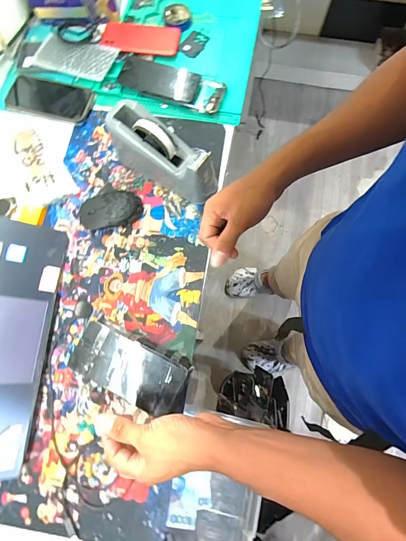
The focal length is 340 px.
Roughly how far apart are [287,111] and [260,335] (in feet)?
3.474

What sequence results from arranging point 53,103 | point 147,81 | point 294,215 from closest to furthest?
point 147,81 < point 53,103 < point 294,215

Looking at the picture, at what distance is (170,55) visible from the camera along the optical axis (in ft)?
2.211

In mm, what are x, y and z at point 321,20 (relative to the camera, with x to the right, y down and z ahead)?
(491, -1040, 1284)

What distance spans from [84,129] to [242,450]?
609 mm

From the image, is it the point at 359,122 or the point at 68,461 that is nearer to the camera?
the point at 359,122

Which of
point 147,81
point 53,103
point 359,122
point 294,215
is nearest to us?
point 359,122

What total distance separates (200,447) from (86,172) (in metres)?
0.503

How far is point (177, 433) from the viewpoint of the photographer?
0.374 m

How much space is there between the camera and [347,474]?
32.6cm

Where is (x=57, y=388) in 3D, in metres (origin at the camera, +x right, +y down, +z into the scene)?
(-0.223, 0.177, 0.549)

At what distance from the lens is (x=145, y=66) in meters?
0.662

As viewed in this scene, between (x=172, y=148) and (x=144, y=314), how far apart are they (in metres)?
0.274

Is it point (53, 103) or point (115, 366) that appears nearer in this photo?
point (115, 366)

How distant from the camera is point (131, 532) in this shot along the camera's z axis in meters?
0.505

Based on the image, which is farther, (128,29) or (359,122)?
(128,29)

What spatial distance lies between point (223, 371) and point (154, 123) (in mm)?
986

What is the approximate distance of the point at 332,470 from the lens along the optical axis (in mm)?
332

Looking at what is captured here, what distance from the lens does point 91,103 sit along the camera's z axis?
25.92 inches

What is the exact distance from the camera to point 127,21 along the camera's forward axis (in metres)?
0.709

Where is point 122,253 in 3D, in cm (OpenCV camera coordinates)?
(-13.9, -3.3, 59.1)

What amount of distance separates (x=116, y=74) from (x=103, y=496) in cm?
73.0

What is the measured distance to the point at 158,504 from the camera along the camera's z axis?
1.688ft
